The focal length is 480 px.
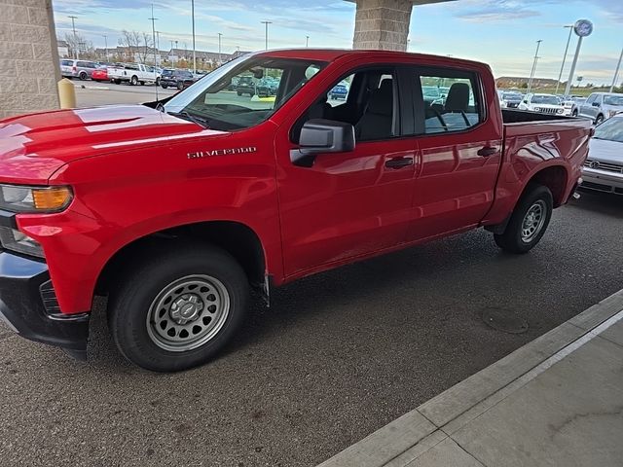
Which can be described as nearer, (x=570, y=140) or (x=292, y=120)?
(x=292, y=120)

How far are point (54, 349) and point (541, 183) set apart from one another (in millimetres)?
5002

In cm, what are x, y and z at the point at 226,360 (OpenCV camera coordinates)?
(-57, 84, 318)

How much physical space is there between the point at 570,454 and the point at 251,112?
8.93 feet

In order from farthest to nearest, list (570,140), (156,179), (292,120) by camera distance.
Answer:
(570,140) → (292,120) → (156,179)

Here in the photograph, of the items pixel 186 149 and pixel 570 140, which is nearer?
pixel 186 149

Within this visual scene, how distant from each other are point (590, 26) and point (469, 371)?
134 ft

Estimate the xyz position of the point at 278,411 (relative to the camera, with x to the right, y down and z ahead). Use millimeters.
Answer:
(-186, 1014, 2727)

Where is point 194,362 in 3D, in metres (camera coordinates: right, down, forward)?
(-0.75, 0.82, 3.04)

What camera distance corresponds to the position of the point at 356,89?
3863 millimetres

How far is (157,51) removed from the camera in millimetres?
78875

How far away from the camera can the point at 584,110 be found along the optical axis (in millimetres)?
23641

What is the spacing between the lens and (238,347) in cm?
333

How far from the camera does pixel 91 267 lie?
2.46m

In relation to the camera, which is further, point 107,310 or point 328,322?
point 328,322

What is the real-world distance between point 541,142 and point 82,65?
1770 inches

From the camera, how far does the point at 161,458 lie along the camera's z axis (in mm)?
2344

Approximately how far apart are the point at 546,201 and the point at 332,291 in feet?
9.26

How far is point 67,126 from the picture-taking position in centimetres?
291

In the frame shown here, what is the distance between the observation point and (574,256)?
5.54 metres

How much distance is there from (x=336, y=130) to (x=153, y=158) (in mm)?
1050

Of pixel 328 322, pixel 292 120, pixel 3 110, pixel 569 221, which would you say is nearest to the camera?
pixel 292 120

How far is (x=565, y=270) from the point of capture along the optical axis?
5074 millimetres
